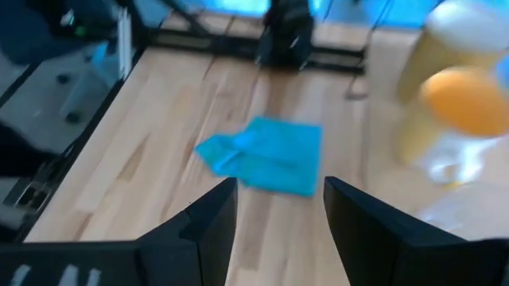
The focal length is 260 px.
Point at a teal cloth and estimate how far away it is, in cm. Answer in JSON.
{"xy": [269, 155], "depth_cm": 48.2}
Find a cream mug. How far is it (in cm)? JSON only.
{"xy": [455, 123], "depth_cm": 23.9}
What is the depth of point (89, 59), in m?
1.62
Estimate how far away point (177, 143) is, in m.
0.53
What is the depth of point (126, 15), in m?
0.59
